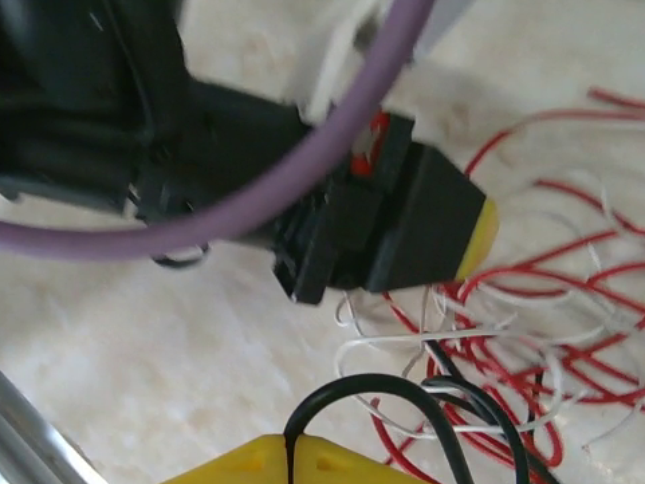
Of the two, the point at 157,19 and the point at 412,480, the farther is the point at 157,19.
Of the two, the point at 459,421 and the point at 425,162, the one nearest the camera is the point at 425,162.
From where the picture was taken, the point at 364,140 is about 6.6 in away.
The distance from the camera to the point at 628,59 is 10.4 in.
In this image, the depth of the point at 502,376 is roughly 9.8 in.
